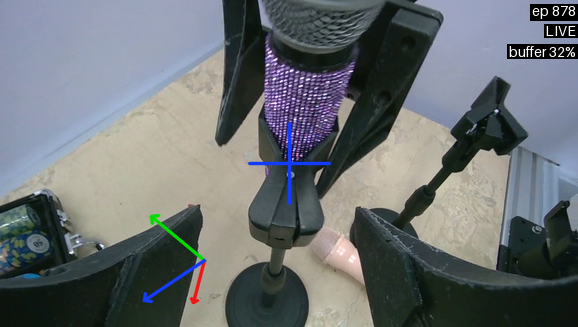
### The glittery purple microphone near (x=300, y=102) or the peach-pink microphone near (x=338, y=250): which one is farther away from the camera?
The peach-pink microphone

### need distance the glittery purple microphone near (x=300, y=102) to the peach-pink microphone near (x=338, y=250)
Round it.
0.31 m

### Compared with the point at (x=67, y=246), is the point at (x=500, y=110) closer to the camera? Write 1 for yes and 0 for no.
1

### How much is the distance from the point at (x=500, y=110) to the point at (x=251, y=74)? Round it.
0.21 m

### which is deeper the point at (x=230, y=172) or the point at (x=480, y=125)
The point at (x=230, y=172)

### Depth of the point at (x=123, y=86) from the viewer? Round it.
0.57 m

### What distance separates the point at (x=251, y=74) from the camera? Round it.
0.22 m

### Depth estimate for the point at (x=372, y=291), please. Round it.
0.12 m

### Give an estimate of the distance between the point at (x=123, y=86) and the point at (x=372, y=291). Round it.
0.62 m

